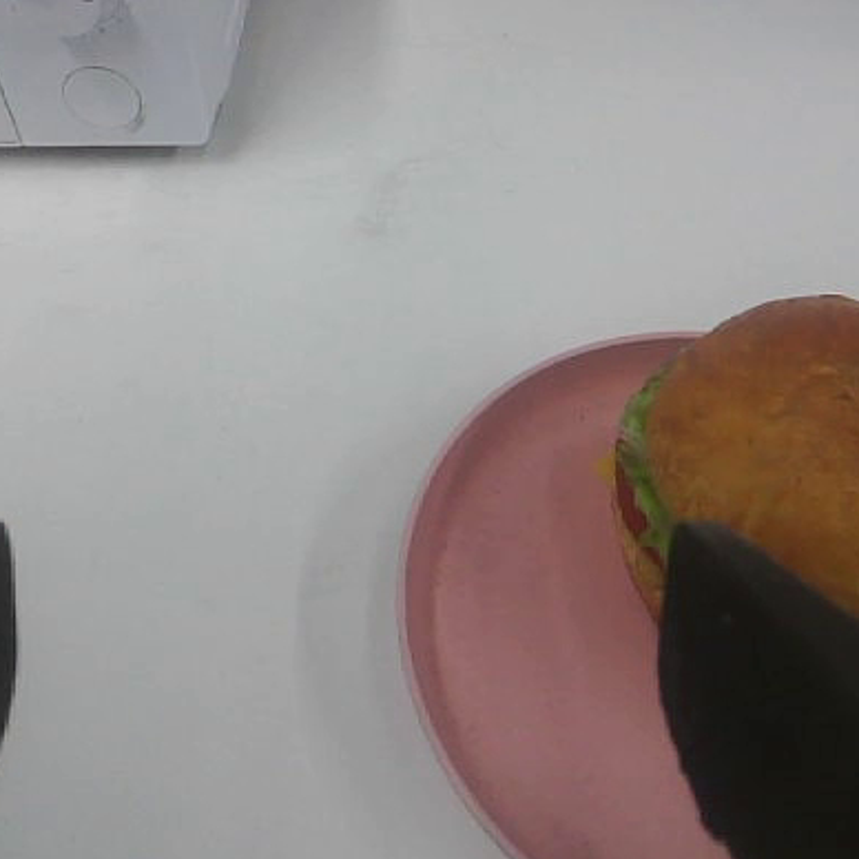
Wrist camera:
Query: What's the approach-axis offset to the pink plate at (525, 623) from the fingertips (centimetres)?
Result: around 20.3 centimeters
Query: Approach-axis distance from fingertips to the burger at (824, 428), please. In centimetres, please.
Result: around 15.9 centimeters
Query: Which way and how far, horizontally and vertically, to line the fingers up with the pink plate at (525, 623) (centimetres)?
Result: right 6.5 centimeters; down 15.6 centimeters
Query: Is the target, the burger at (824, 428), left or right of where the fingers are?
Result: right
